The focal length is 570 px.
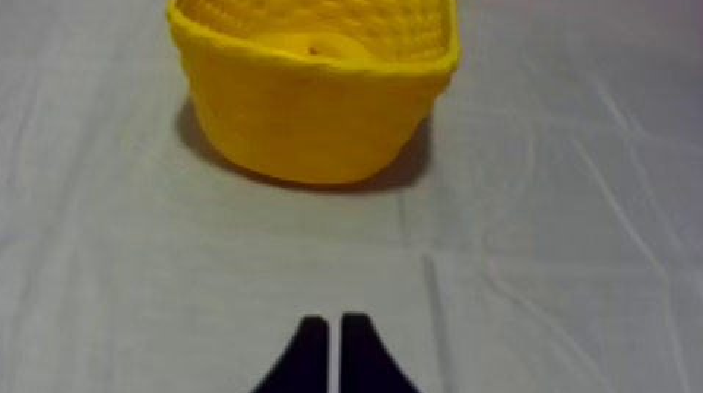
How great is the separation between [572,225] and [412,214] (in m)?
0.121

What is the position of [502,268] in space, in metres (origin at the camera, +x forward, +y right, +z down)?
(0.347, 0.095, 0.045)

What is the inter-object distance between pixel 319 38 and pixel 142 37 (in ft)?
0.519

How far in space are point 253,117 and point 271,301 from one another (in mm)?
105

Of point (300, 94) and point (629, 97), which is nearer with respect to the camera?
point (300, 94)

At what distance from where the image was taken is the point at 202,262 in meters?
0.312

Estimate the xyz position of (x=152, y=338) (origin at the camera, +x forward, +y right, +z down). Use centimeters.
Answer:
(27.3, -10.2, 7.2)

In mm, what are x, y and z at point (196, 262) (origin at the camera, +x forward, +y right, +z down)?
(312, -88, 37)

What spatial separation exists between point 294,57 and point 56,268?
17.7 centimetres

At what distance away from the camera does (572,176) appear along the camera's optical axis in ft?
1.406

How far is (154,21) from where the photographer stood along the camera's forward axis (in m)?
0.491

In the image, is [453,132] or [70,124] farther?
[453,132]

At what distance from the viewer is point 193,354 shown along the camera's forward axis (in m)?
0.271

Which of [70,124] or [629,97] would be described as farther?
[629,97]

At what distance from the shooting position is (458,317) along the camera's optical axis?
0.315 m

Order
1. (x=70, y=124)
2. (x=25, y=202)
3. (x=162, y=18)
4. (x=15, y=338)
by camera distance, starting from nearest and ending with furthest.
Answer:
(x=15, y=338)
(x=25, y=202)
(x=70, y=124)
(x=162, y=18)

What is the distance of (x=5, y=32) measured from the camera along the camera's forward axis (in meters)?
0.450

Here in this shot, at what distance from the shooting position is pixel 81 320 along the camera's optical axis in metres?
0.270

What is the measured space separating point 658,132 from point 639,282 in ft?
0.740

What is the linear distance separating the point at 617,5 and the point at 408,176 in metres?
0.438

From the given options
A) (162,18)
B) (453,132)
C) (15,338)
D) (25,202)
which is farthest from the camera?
(162,18)

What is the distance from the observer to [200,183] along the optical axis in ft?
1.163

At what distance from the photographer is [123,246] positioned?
0.309 metres
